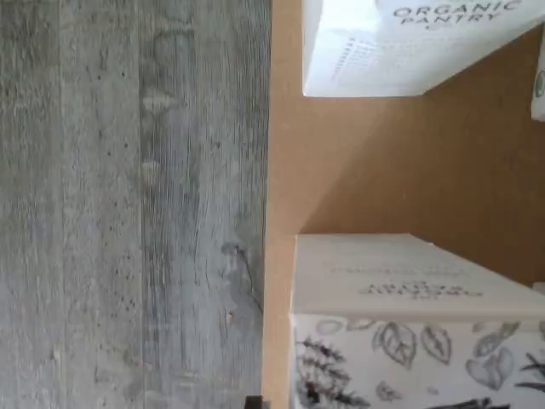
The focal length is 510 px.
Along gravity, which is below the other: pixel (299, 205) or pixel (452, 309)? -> pixel (299, 205)
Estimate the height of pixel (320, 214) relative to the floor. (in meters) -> 0.072
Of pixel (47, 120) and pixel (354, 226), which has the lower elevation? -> pixel (47, 120)
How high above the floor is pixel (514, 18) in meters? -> 0.230
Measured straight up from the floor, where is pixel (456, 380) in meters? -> 0.260
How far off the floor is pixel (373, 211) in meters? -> 0.074
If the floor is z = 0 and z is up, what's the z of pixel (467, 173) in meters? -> 0.077
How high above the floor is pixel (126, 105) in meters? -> 0.000
